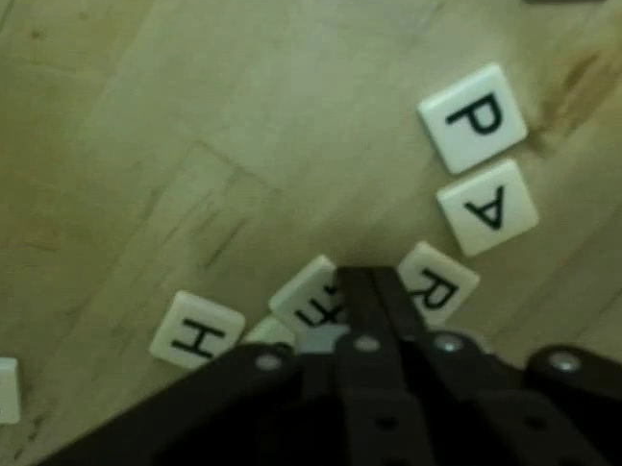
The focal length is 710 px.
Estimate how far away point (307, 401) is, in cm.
12.1
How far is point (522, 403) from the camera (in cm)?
10.2
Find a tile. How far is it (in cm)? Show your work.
Location: (471, 113)
Edge pixels: (434, 140), (514, 98)
Apparent span = √((514 - 434)² + (140 - 98)²) = 90 px
True span ≈ 1.9 cm
Depth = focal length · true span / apparent span = 710 · 1.9 / 90 = 15.0 cm
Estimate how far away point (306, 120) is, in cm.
15.5
